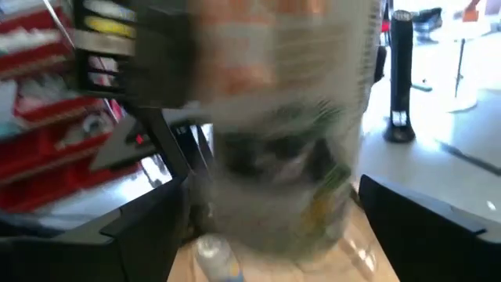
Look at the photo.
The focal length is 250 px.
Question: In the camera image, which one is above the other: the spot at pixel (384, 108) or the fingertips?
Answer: the spot at pixel (384, 108)

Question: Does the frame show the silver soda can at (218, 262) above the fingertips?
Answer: no

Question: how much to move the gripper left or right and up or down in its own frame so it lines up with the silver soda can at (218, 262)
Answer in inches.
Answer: left: 3.1 in, down: 12.1 in

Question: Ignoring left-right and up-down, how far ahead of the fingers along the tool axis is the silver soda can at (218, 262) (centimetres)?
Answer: 25.4 cm

